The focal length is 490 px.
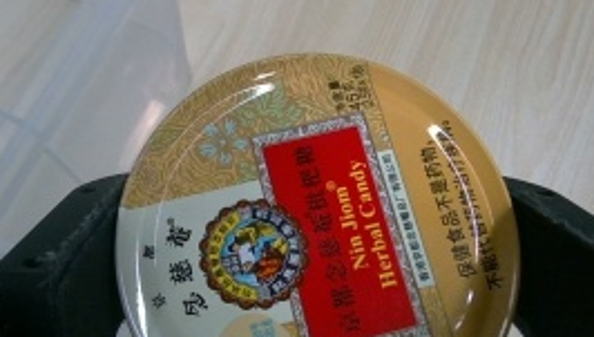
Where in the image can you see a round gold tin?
(318, 246)

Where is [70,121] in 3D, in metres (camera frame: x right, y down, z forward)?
(-0.106, -0.022, 0.220)

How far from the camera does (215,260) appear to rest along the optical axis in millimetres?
78

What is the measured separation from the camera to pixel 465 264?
0.08 meters

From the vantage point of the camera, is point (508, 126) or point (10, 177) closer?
point (10, 177)

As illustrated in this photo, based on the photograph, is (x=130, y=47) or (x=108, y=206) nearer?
(x=108, y=206)

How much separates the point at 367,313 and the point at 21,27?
23.5cm

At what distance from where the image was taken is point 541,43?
0.855 feet

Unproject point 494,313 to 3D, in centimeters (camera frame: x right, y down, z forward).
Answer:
(3.2, 2.4, 8.0)

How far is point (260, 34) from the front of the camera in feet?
0.81

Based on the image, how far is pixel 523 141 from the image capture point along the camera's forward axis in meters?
0.24

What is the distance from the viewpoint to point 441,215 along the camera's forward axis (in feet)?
0.27

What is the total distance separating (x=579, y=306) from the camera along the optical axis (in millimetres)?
76

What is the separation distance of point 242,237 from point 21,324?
1.34 inches

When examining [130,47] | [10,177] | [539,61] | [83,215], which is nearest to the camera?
[83,215]

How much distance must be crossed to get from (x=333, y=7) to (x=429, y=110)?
186mm

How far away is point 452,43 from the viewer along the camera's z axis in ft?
0.84

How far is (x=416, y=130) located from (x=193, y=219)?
0.04 m
